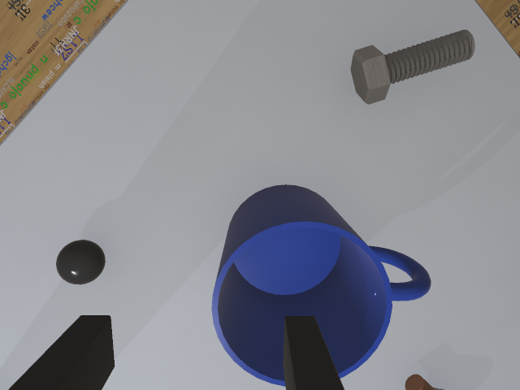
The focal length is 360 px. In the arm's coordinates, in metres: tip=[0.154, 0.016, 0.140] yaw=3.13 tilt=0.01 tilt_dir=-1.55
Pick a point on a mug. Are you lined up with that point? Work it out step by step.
Mug: pixel (304, 282)
Going straight down, the gripper lands at: (233, 202)
Offset right in the picture ≈ 0.055 m
Offset up in the picture ≈ -0.061 m
Picture right, in the arm's axes = (cos(yaw), sin(yaw)) = (cos(3.13), sin(3.13)) = (-1.000, 0.012)
Picture up, in the arm's axes = (-sin(yaw), cos(yaw)) = (-0.012, -1.000)
Move = offset right * picture right + offset up * picture up = 0.055 * (-1.000, 0.012) + (-0.061) * (-0.012, -1.000) = (-0.054, 0.062) m
New position = tip + move = (0.154, 0.016) + (-0.054, 0.062) = (0.100, 0.078) m
Length of the move = sqrt((-0.054)^2 + 0.062^2) = 0.082 m
Lined up (within 0.02 m)? 0.082 >= 0.02, so no
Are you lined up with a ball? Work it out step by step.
Ball: pixel (80, 262)
Going straight down, the gripper lands at: (233, 202)
Offset right in the picture ≈ -0.103 m
Offset up in the picture ≈ -0.036 m
Picture right, in the arm's axes = (cos(yaw), sin(yaw)) = (cos(3.13), sin(3.13)) = (-1.000, 0.012)
Picture up, in the arm's axes = (-sin(yaw), cos(yaw)) = (-0.012, -1.000)
Move = offset right * picture right + offset up * picture up = -0.103 * (-1.000, 0.012) + (-0.036) * (-0.012, -1.000) = (0.103, 0.035) m
New position = tip + move = (0.154, 0.016) + (0.103, 0.035) = (0.257, 0.051) m
Length of the move = sqrt(0.103^2 + 0.035^2) = 0.109 m
Lined up (within 0.02 m)? 0.109 >= 0.02, so no
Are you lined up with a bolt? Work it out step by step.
Bolt: pixel (406, 63)
Going straight down, the gripper lands at: (233, 202)
Offset right in the picture ≈ 0.111 m
Offset up in the picture ≈ 0.097 m
Picture right, in the arm's axes = (cos(yaw), sin(yaw)) = (cos(3.13), sin(3.13)) = (-1.000, 0.012)
Picture up, in the arm's axes = (-sin(yaw), cos(yaw)) = (-0.012, -1.000)
Move = offset right * picture right + offset up * picture up = 0.111 * (-1.000, 0.012) + 0.097 * (-0.012, -1.000) = (-0.112, -0.096) m
New position = tip + move = (0.154, 0.016) + (-0.112, -0.096) = (0.042, -0.080) m
Length of the move = sqrt((-0.112)^2 + (-0.096)^2) = 0.148 m
Lined up (within 0.02 m)? 0.148 >= 0.02, so no
